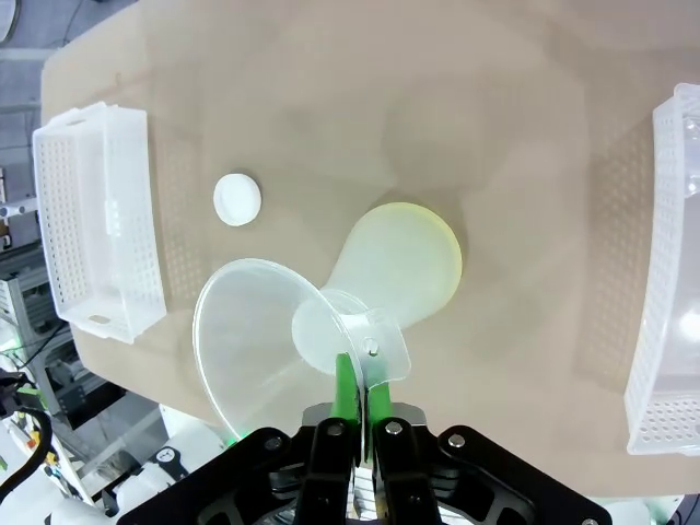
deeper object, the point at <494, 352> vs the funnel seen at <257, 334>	the point at <494, 352>
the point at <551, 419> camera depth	34.1 cm
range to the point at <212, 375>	18.4 cm
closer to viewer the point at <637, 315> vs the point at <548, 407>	the point at <637, 315>
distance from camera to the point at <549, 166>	28.9 cm
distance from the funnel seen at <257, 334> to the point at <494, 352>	24.1 cm
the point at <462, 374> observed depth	36.5 cm
